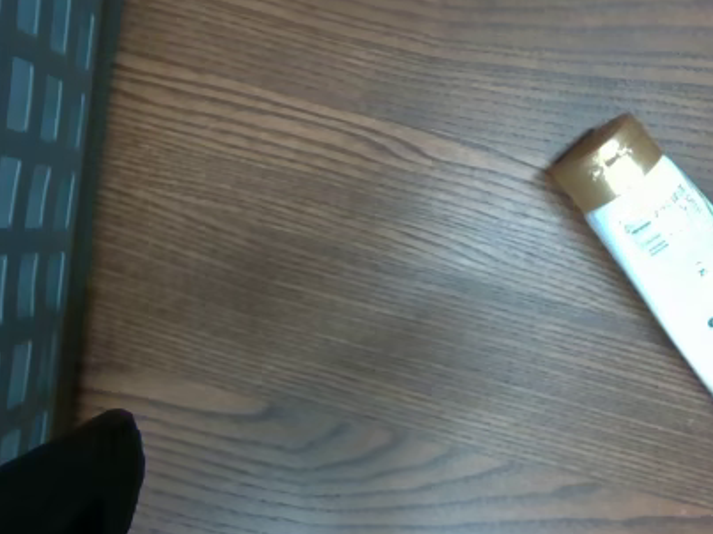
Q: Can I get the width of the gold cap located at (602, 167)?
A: Around 3.5 cm, I'd say.
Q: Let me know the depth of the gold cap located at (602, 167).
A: Maybe 29.1 cm.
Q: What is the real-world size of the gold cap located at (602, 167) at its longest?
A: It's about 5.1 cm long.
